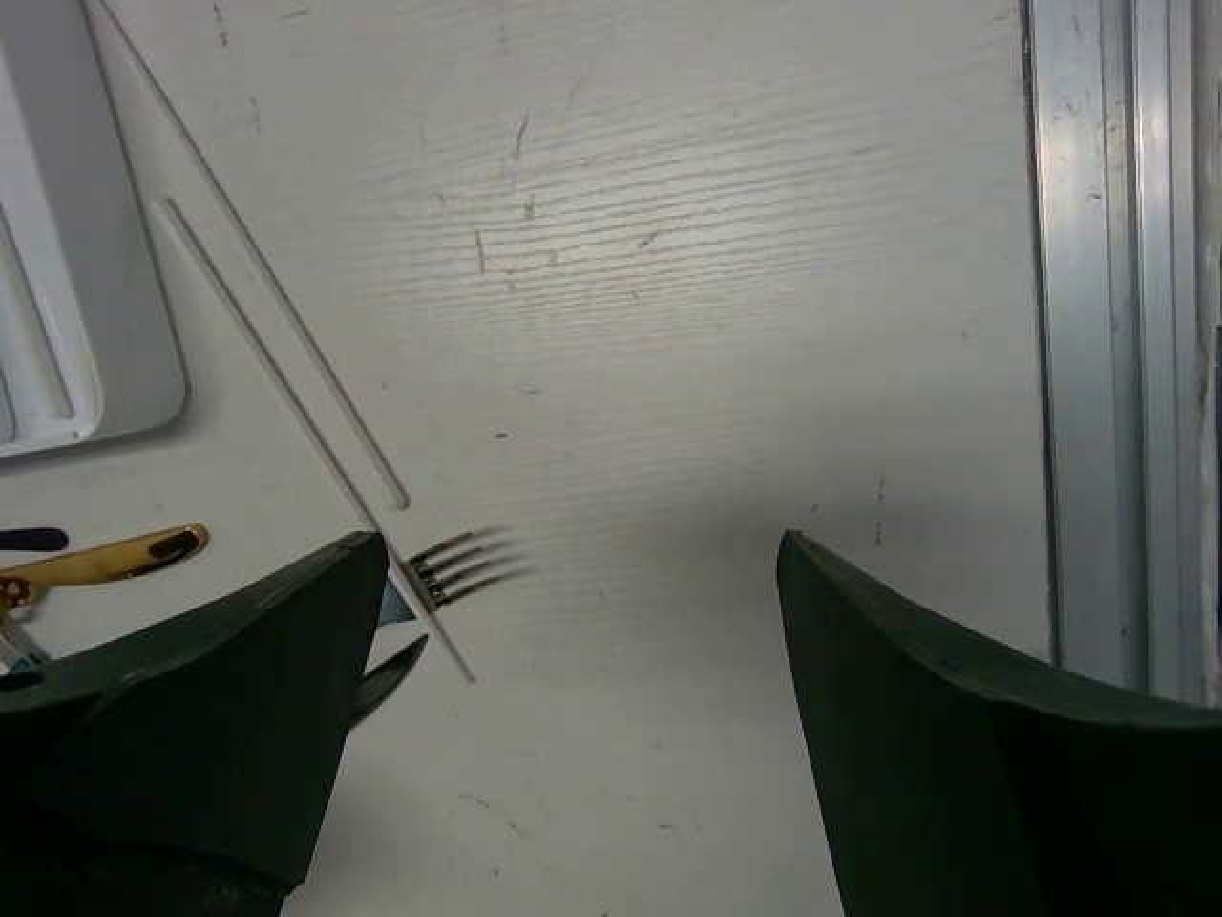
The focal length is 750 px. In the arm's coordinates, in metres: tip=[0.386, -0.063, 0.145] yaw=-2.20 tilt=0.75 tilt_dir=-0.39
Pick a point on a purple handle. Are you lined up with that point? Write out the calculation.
Purple handle: at (20, 539)
Going straight down, the gripper lands at: (670, 458)
Offset right in the picture ≈ -0.307 m
Offset up in the picture ≈ -0.051 m
Picture right, in the arm's axes = (cos(yaw), sin(yaw)) = (cos(-2.20), sin(-2.20)) = (-0.589, -0.808)
Picture up, in the arm's axes = (-sin(yaw), cos(yaw)) = (0.808, -0.589)
Move = offset right * picture right + offset up * picture up = -0.307 * (-0.589, -0.808) + (-0.051) * (0.808, -0.589) = (0.140, 0.278) m
New position = tip + move = (0.386, -0.063) + (0.140, 0.278) = (0.526, 0.215) m
Length of the move = sqrt(0.140^2 + 0.278^2) = 0.311 m
Lined up (within 0.02 m)? 0.311 >= 0.02, so no
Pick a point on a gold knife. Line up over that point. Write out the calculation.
Gold knife: at (128, 558)
Going straight down, the gripper lands at: (670, 458)
Offset right in the picture ≈ -0.244 m
Offset up in the picture ≈ -0.055 m
Picture right, in the arm's axes = (cos(yaw), sin(yaw)) = (cos(-2.20), sin(-2.20)) = (-0.589, -0.808)
Picture up, in the arm's axes = (-sin(yaw), cos(yaw)) = (0.808, -0.589)
Move = offset right * picture right + offset up * picture up = -0.244 * (-0.589, -0.808) + (-0.055) * (0.808, -0.589) = (0.099, 0.230) m
New position = tip + move = (0.386, -0.063) + (0.099, 0.230) = (0.485, 0.167) m
Length of the move = sqrt(0.099^2 + 0.230^2) = 0.250 m
Lined up already (within 0.02 m)? 0.250 >= 0.02, so no
